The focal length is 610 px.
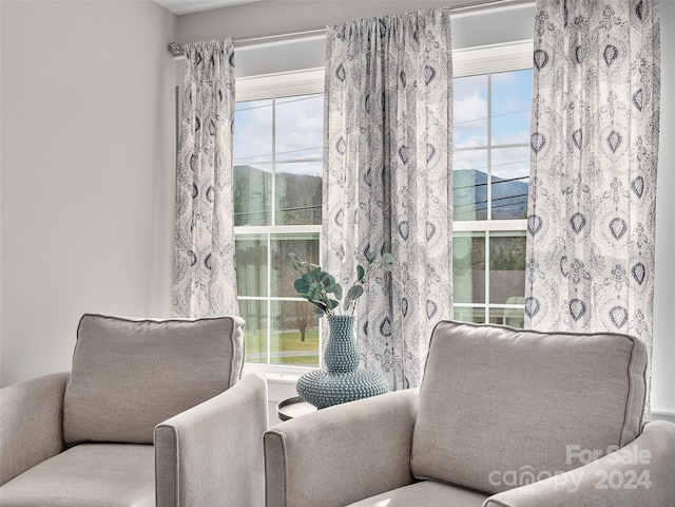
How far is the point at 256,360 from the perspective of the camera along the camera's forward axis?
133 inches

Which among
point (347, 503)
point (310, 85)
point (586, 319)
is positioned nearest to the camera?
point (347, 503)

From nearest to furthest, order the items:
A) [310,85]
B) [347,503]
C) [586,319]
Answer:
[347,503]
[586,319]
[310,85]

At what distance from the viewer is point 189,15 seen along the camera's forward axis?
135 inches

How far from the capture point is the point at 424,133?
9.09ft

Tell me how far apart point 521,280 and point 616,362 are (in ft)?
3.66

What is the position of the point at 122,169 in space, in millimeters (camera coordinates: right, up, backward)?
(-1086, 424, -3092)

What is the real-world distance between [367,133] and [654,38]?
1.24 m

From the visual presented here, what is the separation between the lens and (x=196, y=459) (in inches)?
72.2

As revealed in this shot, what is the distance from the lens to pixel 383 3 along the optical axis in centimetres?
295

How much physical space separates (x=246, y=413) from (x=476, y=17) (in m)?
2.00

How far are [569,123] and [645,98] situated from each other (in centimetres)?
29

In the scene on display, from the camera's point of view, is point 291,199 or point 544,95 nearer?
point 544,95

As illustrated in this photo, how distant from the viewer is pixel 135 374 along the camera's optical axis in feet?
7.62

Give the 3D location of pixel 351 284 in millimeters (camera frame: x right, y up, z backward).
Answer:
(68, -148, -2912)

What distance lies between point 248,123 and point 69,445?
6.25 ft

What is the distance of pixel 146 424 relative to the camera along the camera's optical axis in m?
2.27

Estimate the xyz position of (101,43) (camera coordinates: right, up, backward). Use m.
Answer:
(-1.14, 1.01, -2.96)

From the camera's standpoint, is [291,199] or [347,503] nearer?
[347,503]

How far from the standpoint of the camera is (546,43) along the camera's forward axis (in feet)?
8.41

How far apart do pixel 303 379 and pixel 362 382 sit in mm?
237

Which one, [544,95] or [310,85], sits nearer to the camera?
[544,95]

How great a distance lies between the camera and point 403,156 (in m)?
2.80
